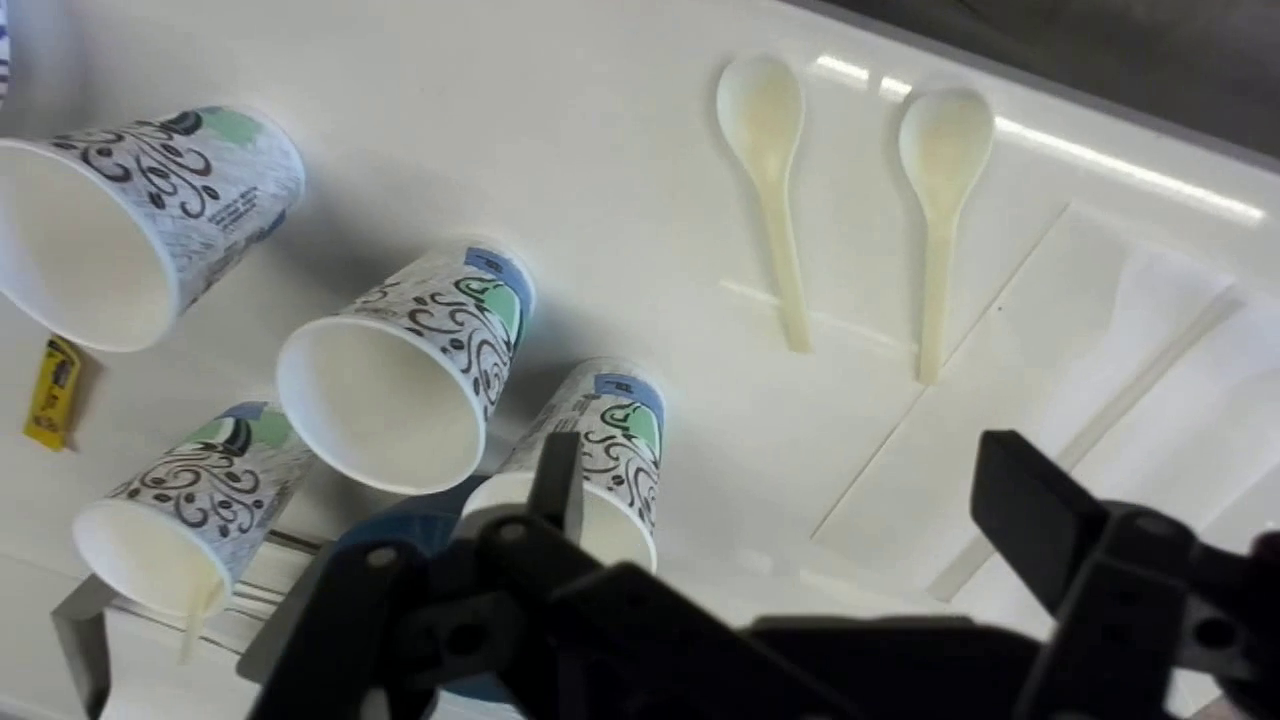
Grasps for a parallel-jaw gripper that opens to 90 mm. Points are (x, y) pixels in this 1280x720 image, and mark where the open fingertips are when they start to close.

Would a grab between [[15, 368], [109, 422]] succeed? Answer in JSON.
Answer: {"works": true}

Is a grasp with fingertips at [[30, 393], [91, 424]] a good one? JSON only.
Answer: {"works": true}

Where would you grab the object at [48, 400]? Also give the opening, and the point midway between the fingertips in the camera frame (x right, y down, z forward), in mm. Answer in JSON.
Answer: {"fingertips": [[29, 382], [93, 416]], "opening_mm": 45, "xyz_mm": [-400, 24, 504]}

